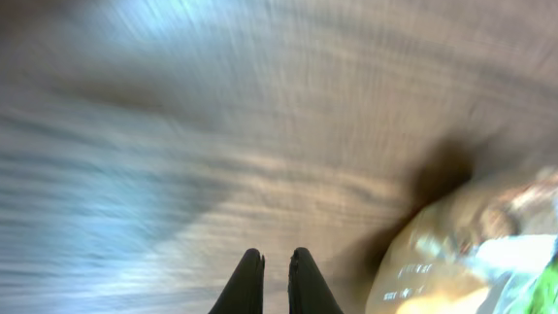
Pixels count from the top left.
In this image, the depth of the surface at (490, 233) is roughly 186mm.
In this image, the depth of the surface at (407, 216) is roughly 209mm.
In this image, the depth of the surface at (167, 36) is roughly 93mm.
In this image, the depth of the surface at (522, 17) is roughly 166mm.
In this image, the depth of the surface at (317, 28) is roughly 115mm.
